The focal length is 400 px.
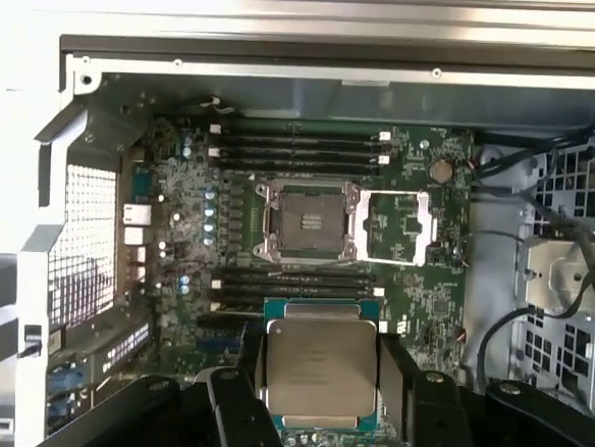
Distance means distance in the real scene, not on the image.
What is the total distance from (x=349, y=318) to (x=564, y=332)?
0.862ft

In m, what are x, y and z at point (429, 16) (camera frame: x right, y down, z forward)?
(0.068, -0.107, 0.208)

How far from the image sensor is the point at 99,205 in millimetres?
302

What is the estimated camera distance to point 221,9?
20.9cm

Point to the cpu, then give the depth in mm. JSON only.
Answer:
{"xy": [319, 370], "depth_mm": 157}

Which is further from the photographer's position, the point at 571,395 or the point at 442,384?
the point at 571,395

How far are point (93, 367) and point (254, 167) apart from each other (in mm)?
202

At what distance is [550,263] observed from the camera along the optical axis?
288mm

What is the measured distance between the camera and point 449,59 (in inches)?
8.37

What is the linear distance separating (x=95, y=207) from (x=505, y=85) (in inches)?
11.02

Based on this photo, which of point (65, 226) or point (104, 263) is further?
point (104, 263)

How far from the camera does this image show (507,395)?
0.106m

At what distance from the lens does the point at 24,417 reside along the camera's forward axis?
22.1 centimetres

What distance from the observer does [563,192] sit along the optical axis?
1.108ft

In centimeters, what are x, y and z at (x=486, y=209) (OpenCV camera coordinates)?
(18.0, -1.3, 38.5)

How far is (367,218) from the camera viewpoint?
1.186ft

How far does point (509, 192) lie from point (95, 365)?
0.379 m

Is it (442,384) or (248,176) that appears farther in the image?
(248,176)
